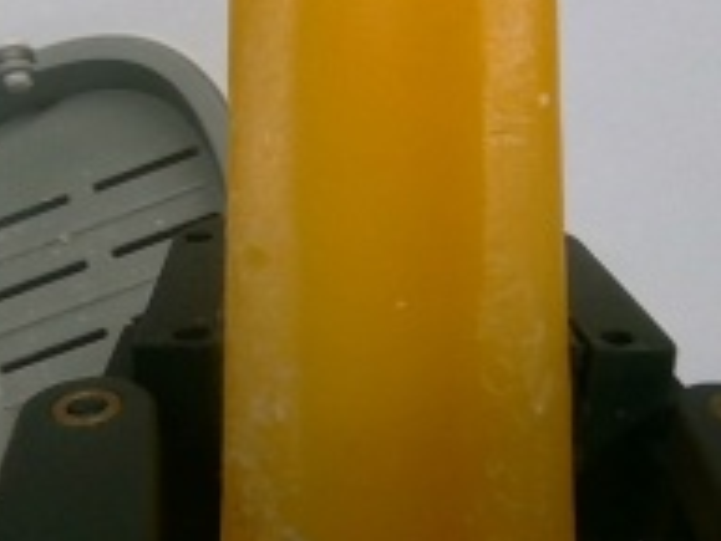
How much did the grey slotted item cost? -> Can't tell from the photo.
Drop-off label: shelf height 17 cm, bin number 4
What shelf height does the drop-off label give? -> 17 cm
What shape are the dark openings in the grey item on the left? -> They are long, narrow slots.
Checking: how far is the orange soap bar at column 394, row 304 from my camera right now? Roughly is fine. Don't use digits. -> Three inches
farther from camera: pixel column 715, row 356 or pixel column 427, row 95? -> Pixel column 715, row 356
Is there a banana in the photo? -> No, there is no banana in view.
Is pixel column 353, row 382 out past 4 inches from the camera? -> Nope
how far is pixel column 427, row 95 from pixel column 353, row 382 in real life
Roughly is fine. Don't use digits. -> One inch
